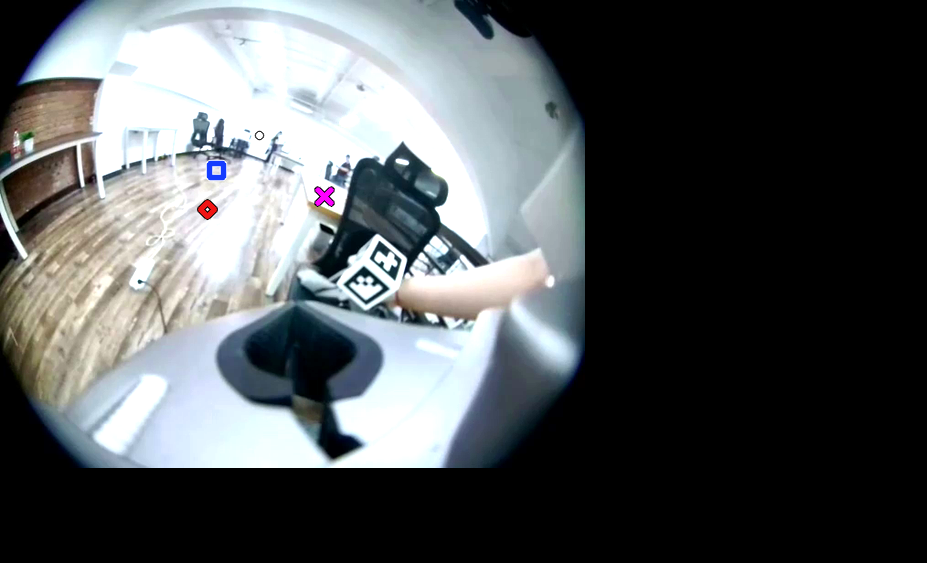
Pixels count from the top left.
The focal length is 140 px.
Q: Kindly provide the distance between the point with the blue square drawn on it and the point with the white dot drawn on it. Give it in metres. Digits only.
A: 3.49
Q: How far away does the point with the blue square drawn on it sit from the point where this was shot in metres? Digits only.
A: 2.56
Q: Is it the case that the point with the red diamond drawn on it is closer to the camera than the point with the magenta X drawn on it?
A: no
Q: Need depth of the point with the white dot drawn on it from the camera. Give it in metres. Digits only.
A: 4.79
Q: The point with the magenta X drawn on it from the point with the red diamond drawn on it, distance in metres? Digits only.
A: 1.37
